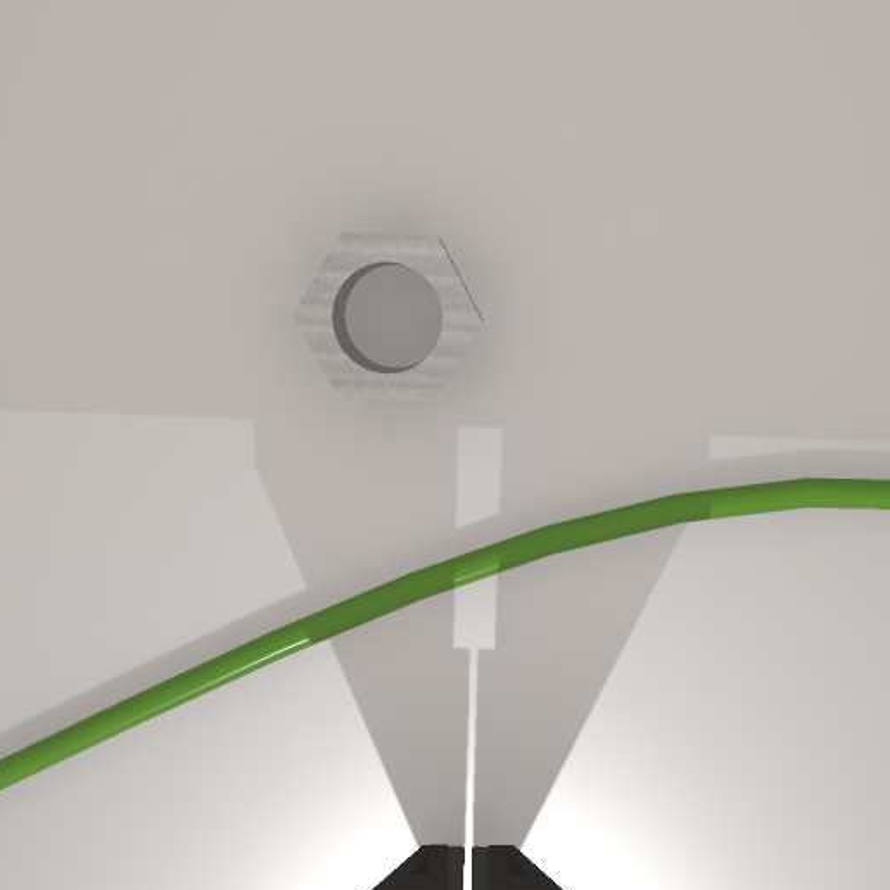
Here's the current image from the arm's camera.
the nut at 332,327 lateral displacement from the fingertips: left: 1.6 cm
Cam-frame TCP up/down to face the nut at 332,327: up
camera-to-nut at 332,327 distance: 11.5 cm
